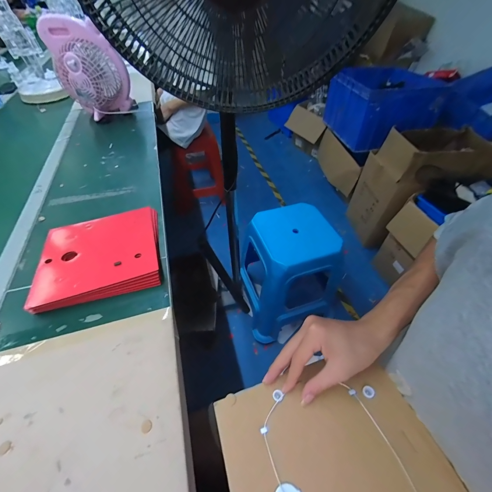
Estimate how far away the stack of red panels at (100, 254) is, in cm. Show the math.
Edges: (29, 290), (159, 260)
True size: about 27.7 cm
Size in the image = sqrt((159 - 29)^2 + (290 - 260)^2) = 133 px
Focal length: about 250 px
Distance = focal length * true size / size in the image = 250 * 27.7 / 133 = 52.1 cm
